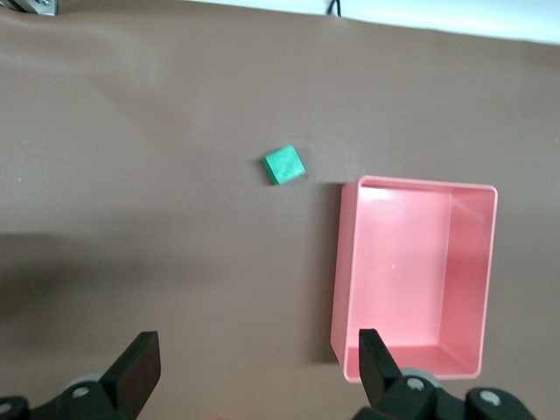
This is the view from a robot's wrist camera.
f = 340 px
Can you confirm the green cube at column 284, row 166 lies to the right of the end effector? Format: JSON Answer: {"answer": true}
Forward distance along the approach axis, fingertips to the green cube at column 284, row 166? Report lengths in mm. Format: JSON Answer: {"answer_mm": 386}
